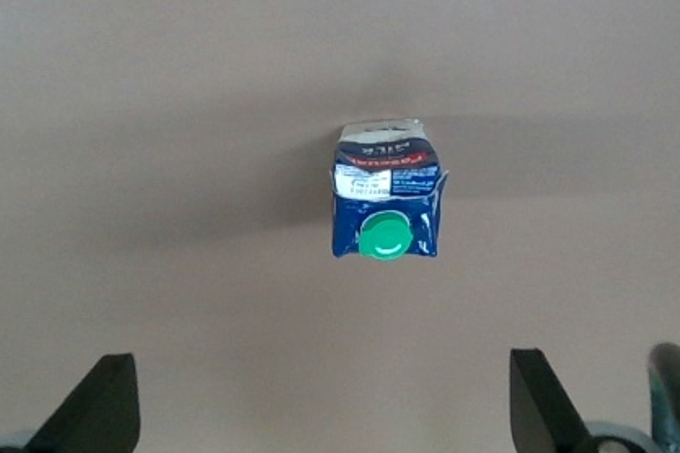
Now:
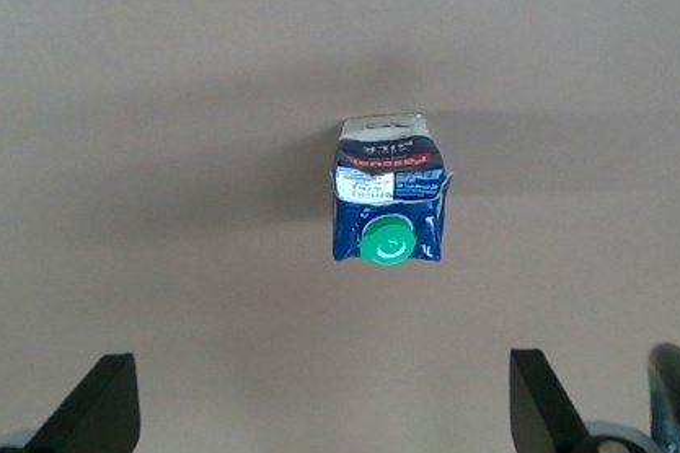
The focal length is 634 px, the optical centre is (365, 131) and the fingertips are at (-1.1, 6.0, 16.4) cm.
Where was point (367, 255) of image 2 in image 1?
[366, 251]
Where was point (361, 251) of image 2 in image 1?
[359, 247]
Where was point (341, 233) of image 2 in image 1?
[340, 229]
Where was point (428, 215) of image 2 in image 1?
[424, 212]
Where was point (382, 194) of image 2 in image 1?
[379, 191]
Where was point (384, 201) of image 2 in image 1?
[381, 197]
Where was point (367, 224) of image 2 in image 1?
[365, 219]
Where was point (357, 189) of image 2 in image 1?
[356, 186]
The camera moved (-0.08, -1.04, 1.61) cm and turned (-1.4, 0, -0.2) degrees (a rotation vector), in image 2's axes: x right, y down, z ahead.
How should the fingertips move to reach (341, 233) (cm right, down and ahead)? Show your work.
Match in image 1: (340, 229)
Lens distortion: small
With the camera's turn undone = (340, 229) rotated by (1.4, 0, 0.2) degrees = (340, 213)
Parallax in y = 213 - 233 = -20 px
Pixels from centre = 213 - 131 = 82 px
Depth = (focal length * move down - pixels from centre * move ahead) / parallax = (634 * (-1.04) - 82 * 1.61) / (-20) = (-659.36 - 132.02) / (-20) = -791.38 / (-20) = 39.6 cm
Right of the camera = (x - centre x) * depth / focal length = (341 - 365) * 39.6 / 634 = -1.5 cm
Down from the camera = (y - centre y) * depth / focal length = (233 - 131) * 39.6 / 634 = 6.4 cm
From the fingertips = (right, down, depth) - fingertips = (-1.5, 6.4, 39.6) - (-1.1, 6.0, 16.4) = (-0.4, 0.4, 23.2) cm
Is that point where the fingertips would close? no
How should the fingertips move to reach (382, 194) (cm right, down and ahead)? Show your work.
Match in image 1: (379, 191)
Lens distortion: small
With the camera's turn undone = (379, 191) rotated by (1.4, 0, 0.2) degrees = (379, 175)
Parallax in y = 175 - 194 = -19 px
Pixels from centre = 175 - 131 = 44 px
Depth = (focal length * move down - pixels from centre * move ahead) / parallax = (634 * (-1.04) - 44 * 1.61) / (-19) = (-659.36 - 70.84) / (-19) = -730.2 / (-19) = 38.4 cm
Right of the camera = (x - centre x) * depth / focal length = (382 - 365) * 38.4 / 634 = 1.0 cm
Down from the camera = (y - centre y) * depth / focal length = (194 - 131) * 38.4 / 634 = 3.8 cm
From the fingertips = (right, down, depth) - fingertips = (1.0, 3.8, 38.4) - (-1.1, 6.0, 16.4) = (2.1, -2.2, 22.0) cm
Is that point where the fingertips would close? no
